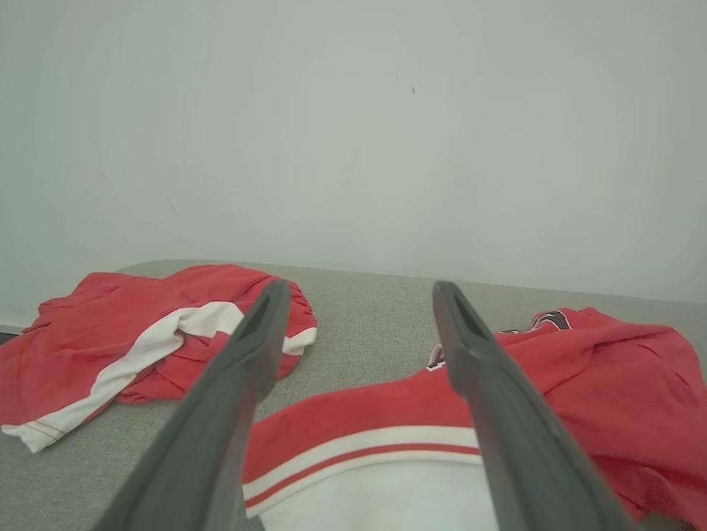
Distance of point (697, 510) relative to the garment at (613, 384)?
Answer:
Estimated: 0.079 m.
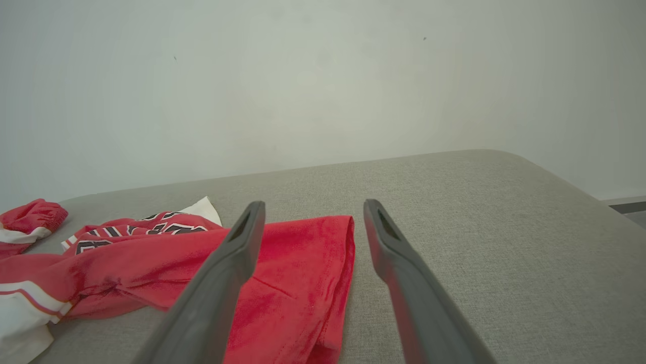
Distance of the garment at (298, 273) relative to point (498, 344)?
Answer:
Estimated: 0.153 m.
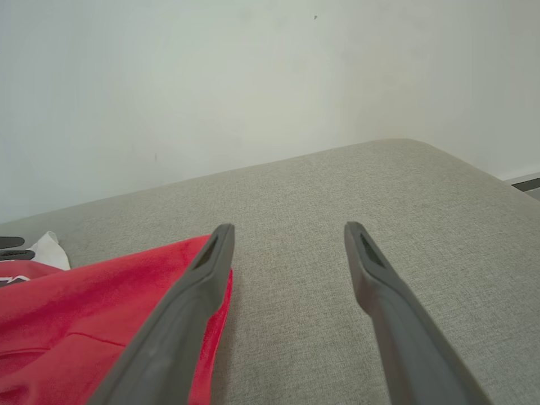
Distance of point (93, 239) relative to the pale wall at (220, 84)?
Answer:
Estimated: 0.375 m.
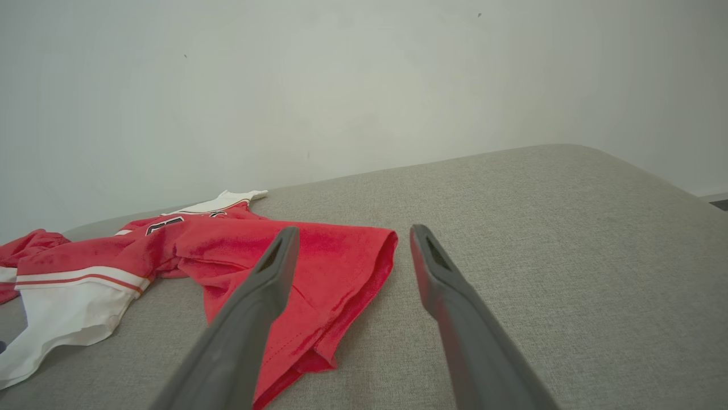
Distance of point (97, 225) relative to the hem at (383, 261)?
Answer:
Estimated: 0.611 m.
